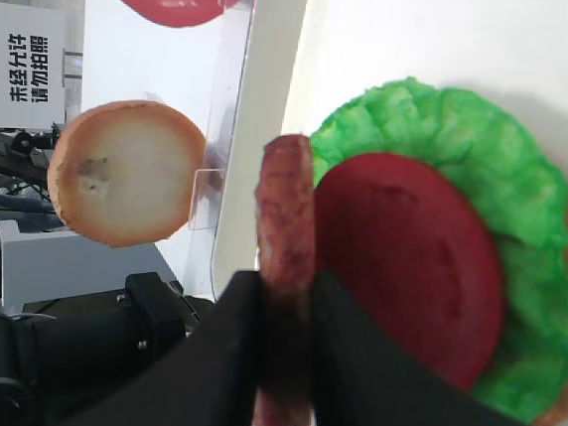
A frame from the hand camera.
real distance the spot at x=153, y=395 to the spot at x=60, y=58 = 290.0 cm
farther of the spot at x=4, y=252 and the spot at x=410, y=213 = The spot at x=4, y=252
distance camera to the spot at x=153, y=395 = 6.8 cm
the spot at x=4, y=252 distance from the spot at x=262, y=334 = 86.6 cm
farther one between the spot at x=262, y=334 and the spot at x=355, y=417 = The spot at x=262, y=334
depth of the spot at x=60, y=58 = 258.1 cm
